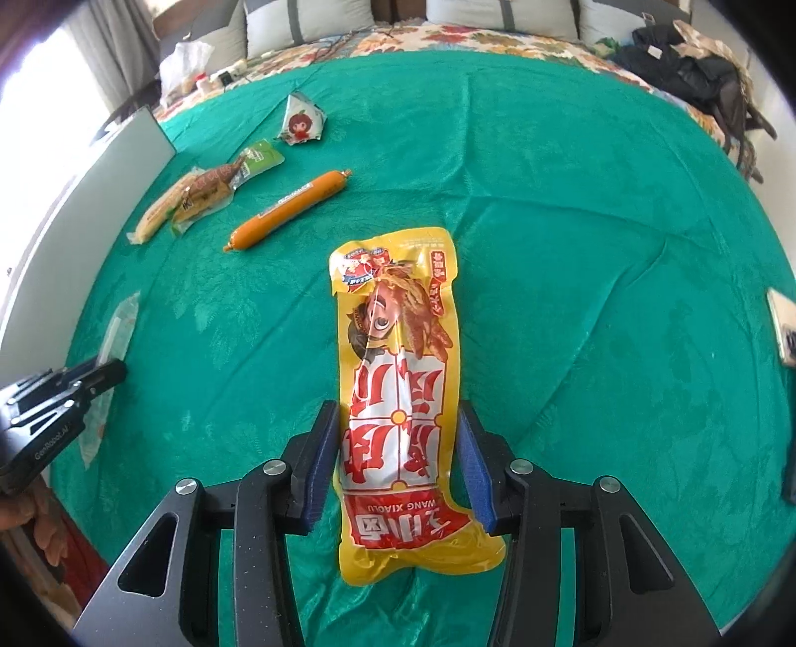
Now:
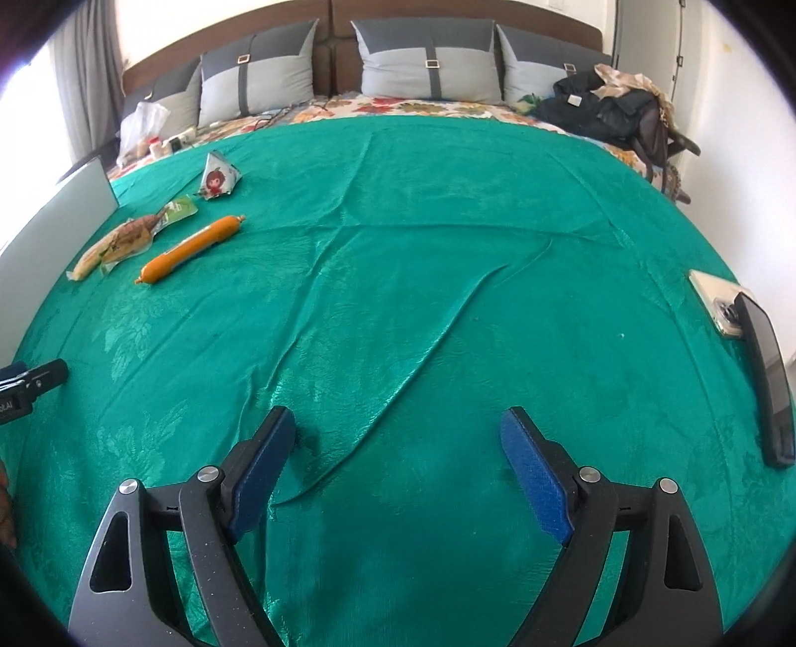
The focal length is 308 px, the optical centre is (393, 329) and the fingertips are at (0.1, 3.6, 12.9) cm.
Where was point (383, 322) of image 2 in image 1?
[531, 322]
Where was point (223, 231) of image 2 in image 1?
[327, 189]
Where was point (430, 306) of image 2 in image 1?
[571, 307]
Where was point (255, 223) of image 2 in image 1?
[363, 178]
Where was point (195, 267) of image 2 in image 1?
[300, 232]
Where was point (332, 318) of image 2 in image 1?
[481, 312]
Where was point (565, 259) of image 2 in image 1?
[678, 265]
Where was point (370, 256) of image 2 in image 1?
[509, 238]
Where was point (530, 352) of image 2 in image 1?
[648, 365]
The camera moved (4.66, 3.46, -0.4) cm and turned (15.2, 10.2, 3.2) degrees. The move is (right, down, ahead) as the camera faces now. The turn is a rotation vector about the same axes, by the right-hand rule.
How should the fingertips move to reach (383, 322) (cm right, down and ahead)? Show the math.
In image 1: (531, 322)
Lens distortion: too large to triangulate
Depth ≈ 14.8 cm
Right of the camera = (x - centre x) × depth / focal length = (383 - 393) × 14.8 / 308 = -0.5 cm
Down from the camera = (y - centre y) × depth / focal length = (322 - 329) × 14.8 / 308 = -0.3 cm
Offset = (right, down, depth) - fingertips = (-0.5, -0.3, 14.8) - (0.1, 3.6, 12.9) = (-0.6, -3.9, 1.9) cm
Between the fingers? no
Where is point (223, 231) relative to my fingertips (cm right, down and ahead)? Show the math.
In image 1: (327, 189)
Lens distortion: too large to triangulate
Depth ≈ 19.5 cm
Right of the camera ≈ -12.7 cm
Down from the camera ≈ -7.3 cm
Offset = (right, down, depth) - fingertips = (-12.7, -7.3, 19.5) - (0.1, 3.6, 12.9) = (-12.8, -10.9, 6.6) cm
Between the fingers? no
